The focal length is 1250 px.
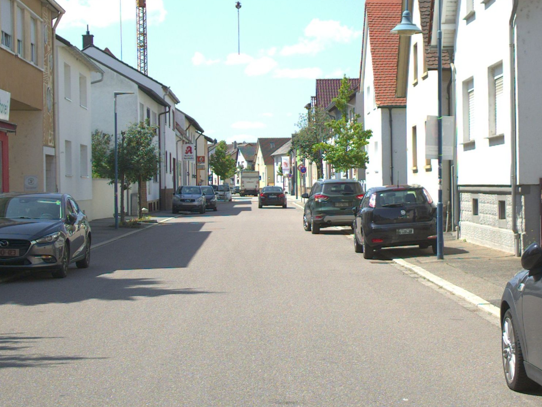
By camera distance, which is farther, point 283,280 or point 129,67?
point 129,67

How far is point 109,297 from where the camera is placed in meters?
17.0

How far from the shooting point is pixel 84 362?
10.7 meters

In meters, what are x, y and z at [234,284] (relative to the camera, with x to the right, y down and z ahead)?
(-0.55, 1.20, 18.71)

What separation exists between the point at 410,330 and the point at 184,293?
5.06 meters

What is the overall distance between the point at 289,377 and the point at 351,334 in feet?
9.38

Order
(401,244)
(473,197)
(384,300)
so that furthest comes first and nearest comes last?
1. (473,197)
2. (401,244)
3. (384,300)

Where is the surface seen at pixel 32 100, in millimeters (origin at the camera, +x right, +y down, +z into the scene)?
(-7057, -3017, 37033)

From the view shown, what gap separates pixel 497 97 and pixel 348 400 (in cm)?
1877

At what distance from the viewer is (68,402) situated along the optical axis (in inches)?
342

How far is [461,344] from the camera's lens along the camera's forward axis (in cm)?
1194

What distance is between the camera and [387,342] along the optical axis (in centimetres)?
1198

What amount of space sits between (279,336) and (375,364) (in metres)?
2.07

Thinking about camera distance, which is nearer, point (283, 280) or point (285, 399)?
point (285, 399)

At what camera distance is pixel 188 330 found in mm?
12858

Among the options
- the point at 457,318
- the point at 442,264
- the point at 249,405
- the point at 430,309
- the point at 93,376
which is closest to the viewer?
the point at 249,405

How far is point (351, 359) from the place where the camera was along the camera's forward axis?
35.6 feet

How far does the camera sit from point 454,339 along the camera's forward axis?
484 inches

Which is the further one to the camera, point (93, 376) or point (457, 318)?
point (457, 318)

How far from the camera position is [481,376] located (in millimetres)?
9911

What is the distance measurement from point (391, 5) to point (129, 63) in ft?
76.4

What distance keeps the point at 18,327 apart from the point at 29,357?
2.64 m

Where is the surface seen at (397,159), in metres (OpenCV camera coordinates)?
(5.42, -1.87, 53.47)
